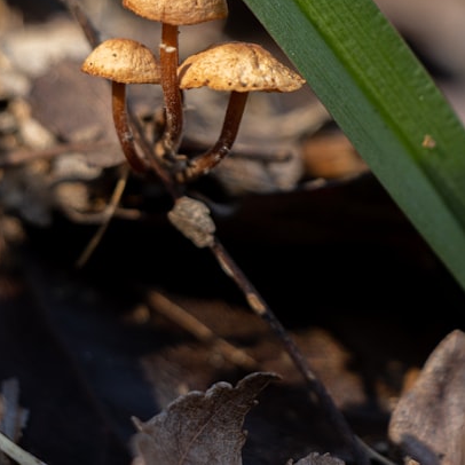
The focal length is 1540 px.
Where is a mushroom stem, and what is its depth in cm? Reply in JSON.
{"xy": [171, 87], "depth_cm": 13.0}
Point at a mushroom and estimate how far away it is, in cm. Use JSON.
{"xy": [172, 10], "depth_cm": 12.5}
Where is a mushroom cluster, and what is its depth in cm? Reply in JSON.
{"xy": [207, 68], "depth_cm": 12.6}
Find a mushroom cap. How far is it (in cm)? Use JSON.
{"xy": [237, 70], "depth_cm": 12.5}
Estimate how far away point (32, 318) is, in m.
0.141
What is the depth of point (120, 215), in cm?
14.4
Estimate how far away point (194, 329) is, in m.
0.144
